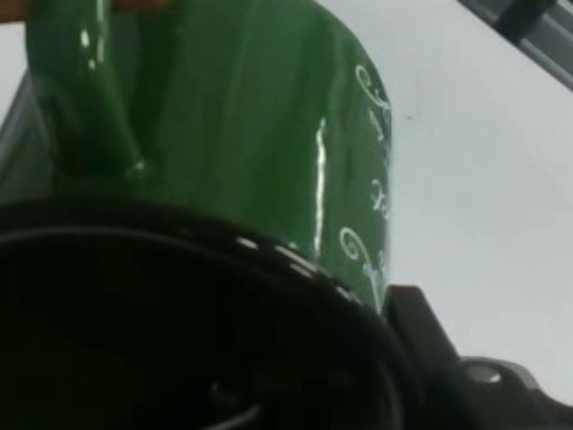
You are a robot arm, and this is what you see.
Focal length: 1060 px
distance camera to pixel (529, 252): 631 mm.
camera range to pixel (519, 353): 577 mm.
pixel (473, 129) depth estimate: 680 mm.
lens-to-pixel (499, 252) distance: 619 mm.
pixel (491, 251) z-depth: 618 mm.
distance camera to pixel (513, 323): 590 mm.
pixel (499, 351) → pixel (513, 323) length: 25 mm.
